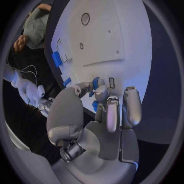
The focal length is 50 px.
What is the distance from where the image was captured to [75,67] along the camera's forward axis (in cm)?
17.0

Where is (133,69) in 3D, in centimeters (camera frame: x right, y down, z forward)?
(7.2, -3.1, 7.2)

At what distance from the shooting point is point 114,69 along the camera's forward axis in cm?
9.5

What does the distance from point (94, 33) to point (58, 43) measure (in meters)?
0.138

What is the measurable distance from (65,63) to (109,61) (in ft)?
0.634

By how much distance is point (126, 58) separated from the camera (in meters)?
0.071

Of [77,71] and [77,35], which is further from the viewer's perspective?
[77,71]

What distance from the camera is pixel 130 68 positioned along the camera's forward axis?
0.075 metres

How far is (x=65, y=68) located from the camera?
0.221 metres

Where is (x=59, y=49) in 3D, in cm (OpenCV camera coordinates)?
(-12.1, -12.3, 14.4)

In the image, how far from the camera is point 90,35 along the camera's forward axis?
0.258 ft

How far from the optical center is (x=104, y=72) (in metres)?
0.111

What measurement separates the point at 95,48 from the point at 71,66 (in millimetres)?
128

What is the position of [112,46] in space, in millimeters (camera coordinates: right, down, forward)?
(33, -61, 71)

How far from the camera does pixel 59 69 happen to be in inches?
11.01

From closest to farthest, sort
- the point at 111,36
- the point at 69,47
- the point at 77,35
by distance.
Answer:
1. the point at 111,36
2. the point at 77,35
3. the point at 69,47

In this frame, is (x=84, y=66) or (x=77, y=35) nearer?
(x=77, y=35)

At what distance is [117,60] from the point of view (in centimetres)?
8.3

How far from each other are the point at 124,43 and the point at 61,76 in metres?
0.335

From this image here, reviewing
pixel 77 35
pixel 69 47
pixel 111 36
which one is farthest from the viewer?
pixel 69 47

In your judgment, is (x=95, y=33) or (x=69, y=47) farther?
(x=69, y=47)

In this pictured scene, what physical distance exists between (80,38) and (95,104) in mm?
177
